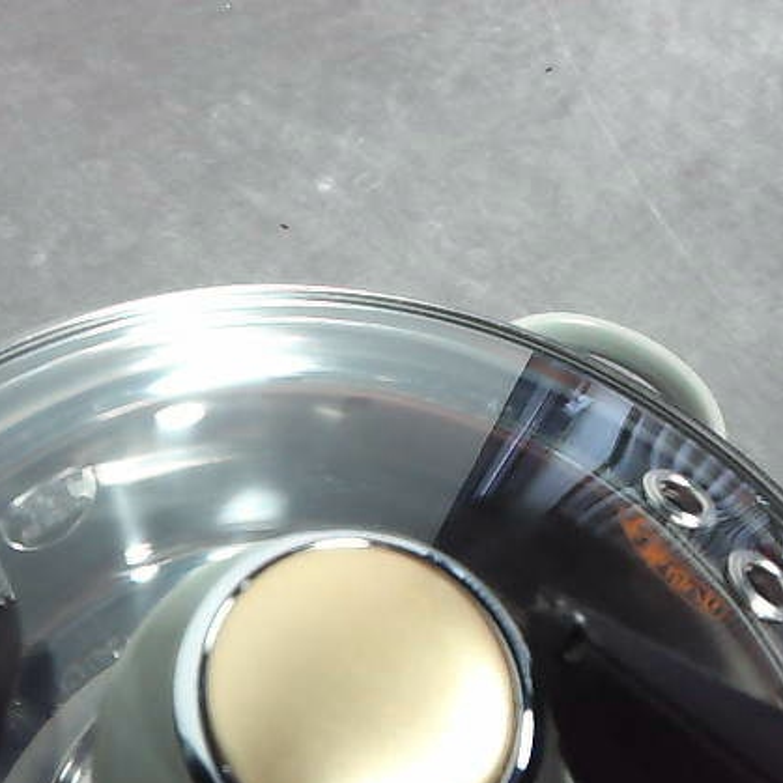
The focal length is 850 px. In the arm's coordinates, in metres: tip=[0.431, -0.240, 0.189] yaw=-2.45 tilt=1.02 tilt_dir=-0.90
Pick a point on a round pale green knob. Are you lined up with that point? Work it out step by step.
Round pale green knob: at (359, 697)
Where the gripper would land if lowered straight down: (275, 621)
Gap right in the image ≈ 0.010 m
Gap up in the image ≈ -0.020 m
Image right, in the arm's axes = (cos(yaw), sin(yaw)) = (cos(-2.45), sin(-2.45)) = (-0.770, -0.638)
Image up, in the arm's axes = (-sin(yaw), cos(yaw)) = (0.638, -0.770)
Move = gap right · image right + gap up · image up = 0.010 · (-0.770, -0.638) + (-0.020) · (0.638, -0.770) = (-0.020, 0.009) m
Goal = tip + move = (0.431, -0.240) + (-0.020, 0.009) = (0.411, -0.231) m
Distance to move = √((-0.020)² + 0.009²) = 0.022 m
Lined up (within 0.02 m)? 0.022 ≥ 0.02, so no
